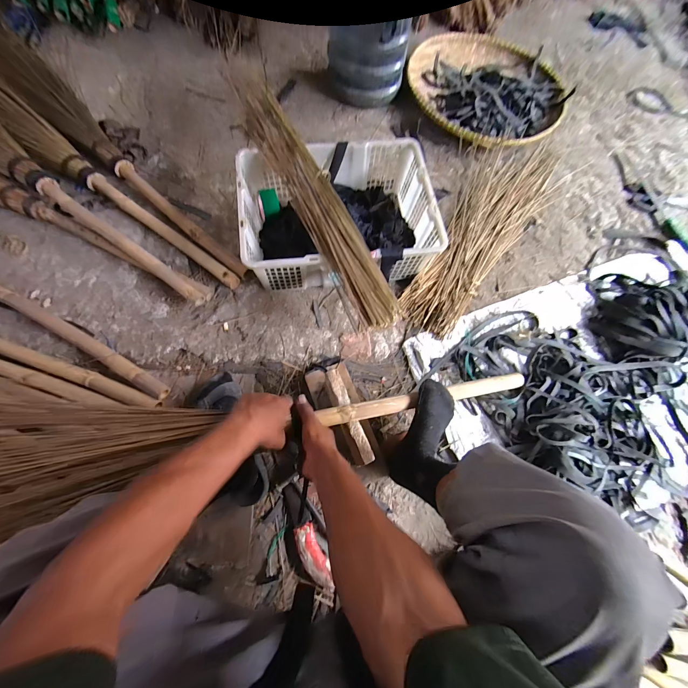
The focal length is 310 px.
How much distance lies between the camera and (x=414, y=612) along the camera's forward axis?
0.840 feet

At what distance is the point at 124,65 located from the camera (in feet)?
3.635

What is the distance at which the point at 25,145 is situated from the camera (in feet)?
2.722

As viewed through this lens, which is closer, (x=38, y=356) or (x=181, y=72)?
(x=38, y=356)

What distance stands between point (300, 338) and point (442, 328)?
0.356 m

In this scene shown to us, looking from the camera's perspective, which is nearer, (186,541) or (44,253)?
(186,541)

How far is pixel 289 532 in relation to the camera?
62.6 cm

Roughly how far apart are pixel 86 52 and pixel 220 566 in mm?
1714

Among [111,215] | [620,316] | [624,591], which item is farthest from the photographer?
[111,215]

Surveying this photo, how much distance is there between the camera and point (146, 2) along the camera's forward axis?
1135 millimetres

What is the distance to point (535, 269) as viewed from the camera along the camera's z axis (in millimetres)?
852

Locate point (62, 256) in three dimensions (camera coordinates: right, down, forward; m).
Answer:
(-0.755, -0.235, 0.822)

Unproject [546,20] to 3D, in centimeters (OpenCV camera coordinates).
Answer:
(78.6, -125.5, 119.2)

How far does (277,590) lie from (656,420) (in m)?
0.901

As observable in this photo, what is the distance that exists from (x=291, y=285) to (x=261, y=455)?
41.6 centimetres

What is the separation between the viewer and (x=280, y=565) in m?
0.601

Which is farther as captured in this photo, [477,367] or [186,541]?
[477,367]

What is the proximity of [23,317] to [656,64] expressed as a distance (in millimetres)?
2181

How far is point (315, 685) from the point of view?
34.3 centimetres

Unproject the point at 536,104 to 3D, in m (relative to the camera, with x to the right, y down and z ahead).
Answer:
(0.643, -0.798, 1.024)

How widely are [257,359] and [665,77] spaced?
171.0 cm

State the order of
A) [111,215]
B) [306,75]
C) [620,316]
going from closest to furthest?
1. [620,316]
2. [111,215]
3. [306,75]

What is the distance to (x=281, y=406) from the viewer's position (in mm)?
506
